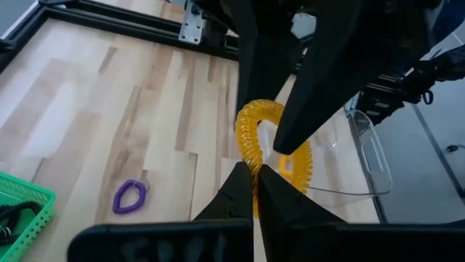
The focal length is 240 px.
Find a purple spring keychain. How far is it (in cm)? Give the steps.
Pixel: (120, 210)
Edge pixels: (125, 213), (134, 180)
Apparent size = sqrt((134 - 125)**2 + (213 - 180)**2) = 34 px
Physical size ~ 5.1 cm
Depth = focal length * physical size / apparent size = 240 * 5.1 / 34 = 36.0 cm
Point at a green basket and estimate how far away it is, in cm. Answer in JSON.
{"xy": [19, 191], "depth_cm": 30.0}
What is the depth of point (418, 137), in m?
1.984
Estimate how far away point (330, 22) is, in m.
0.091
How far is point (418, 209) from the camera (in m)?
1.549
